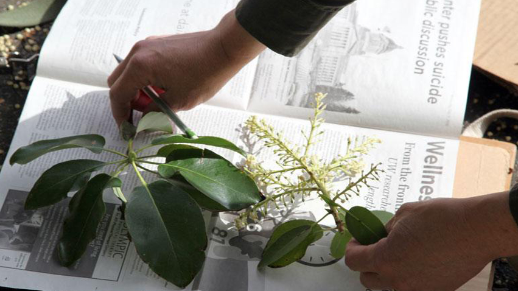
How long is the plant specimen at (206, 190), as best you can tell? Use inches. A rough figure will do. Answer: ~12 in
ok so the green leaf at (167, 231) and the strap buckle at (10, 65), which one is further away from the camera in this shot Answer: The strap buckle
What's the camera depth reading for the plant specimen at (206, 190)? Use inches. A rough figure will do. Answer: ~30 in
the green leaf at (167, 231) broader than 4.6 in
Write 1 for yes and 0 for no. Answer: 0
